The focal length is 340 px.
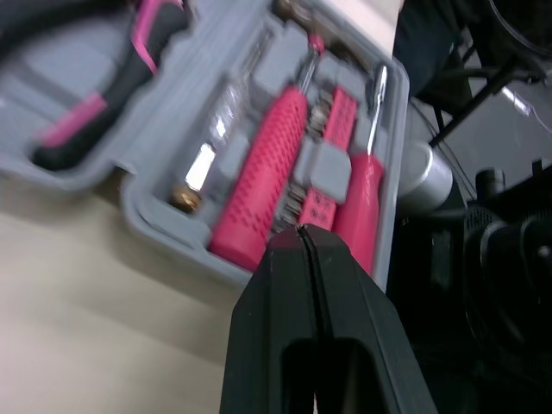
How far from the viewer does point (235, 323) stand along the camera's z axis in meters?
0.06

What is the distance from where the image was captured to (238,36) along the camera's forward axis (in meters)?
0.17

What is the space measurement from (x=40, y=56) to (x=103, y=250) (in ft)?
0.24

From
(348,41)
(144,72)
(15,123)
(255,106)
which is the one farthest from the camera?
(348,41)

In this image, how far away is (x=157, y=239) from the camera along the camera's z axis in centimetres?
11.7

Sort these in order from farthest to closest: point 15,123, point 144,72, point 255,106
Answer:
point 255,106
point 144,72
point 15,123

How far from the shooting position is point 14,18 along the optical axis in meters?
0.12

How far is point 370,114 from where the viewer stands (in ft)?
0.68

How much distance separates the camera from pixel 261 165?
14.8 centimetres

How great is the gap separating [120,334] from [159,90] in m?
0.10

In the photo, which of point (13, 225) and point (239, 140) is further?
point (239, 140)

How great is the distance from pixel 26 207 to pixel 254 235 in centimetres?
8.0

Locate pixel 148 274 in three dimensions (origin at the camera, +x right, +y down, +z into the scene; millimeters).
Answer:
(-47, 26, 127)

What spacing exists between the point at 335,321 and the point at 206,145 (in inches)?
4.13

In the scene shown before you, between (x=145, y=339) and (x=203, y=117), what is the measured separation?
9.3 centimetres

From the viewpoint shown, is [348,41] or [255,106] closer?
[255,106]

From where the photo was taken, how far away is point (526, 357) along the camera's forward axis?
22.1 cm

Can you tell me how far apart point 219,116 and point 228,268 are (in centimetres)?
6.9

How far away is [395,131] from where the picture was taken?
0.681 ft

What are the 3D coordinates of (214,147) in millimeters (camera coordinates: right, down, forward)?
(-26, -24, 145)

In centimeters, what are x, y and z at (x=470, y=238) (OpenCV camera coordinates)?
(14.6, 2.5, 25.1)

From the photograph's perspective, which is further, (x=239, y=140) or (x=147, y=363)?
(x=239, y=140)

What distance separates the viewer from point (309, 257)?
0.07 metres
